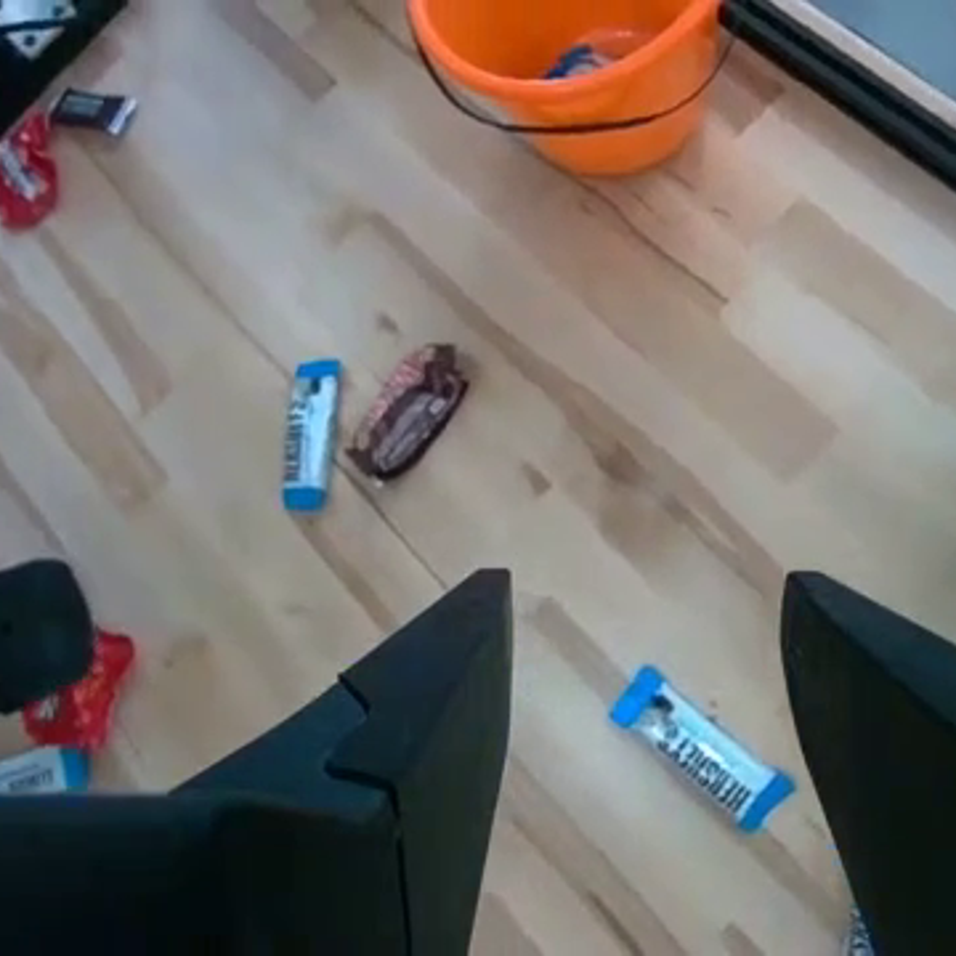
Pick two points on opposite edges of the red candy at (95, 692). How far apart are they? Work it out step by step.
Actual span ≈ 7.3 cm
Endpoints: (47, 745), (134, 652)
Apparent span = √((134 - 47)² + (745 - 652)²) = 127 px
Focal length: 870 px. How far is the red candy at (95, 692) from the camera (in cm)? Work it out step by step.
Distance = focal length · actual span / apparent span = 870 · 7.3 / 127 = 50.0 cm
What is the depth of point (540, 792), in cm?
46.2
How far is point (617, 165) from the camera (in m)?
0.50
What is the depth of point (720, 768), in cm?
43.3
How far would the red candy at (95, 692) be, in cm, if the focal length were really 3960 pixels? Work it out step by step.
Distance = focal length · actual span / apparent span = 3960 · 7.3 / 127 = 227.6 cm
